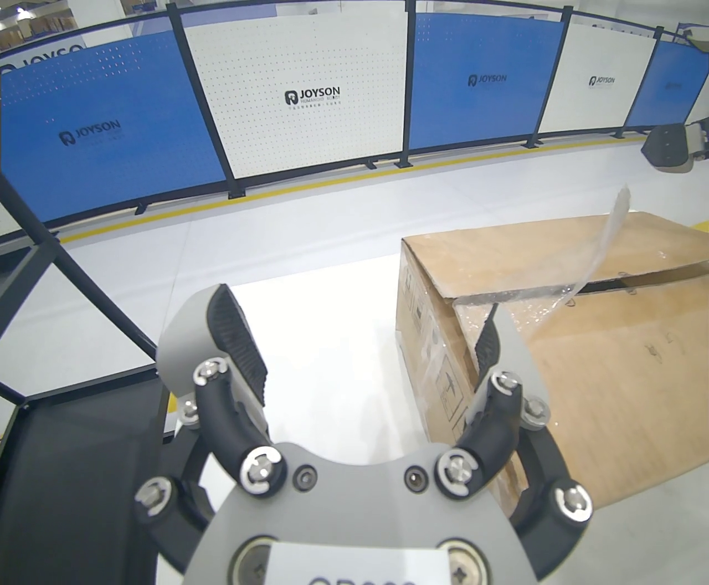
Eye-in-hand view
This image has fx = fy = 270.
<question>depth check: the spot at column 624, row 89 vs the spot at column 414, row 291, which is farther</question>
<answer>spot at column 624, row 89</answer>
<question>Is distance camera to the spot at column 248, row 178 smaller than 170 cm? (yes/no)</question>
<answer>no</answer>
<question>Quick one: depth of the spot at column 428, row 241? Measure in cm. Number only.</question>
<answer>27</answer>
